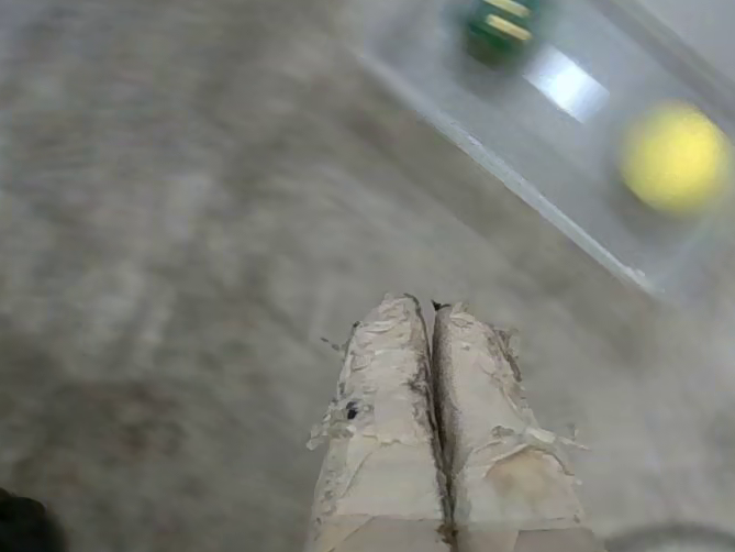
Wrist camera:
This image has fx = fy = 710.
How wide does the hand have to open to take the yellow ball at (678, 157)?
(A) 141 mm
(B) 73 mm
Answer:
(B)
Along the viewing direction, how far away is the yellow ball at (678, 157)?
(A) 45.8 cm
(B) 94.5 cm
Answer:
(A)
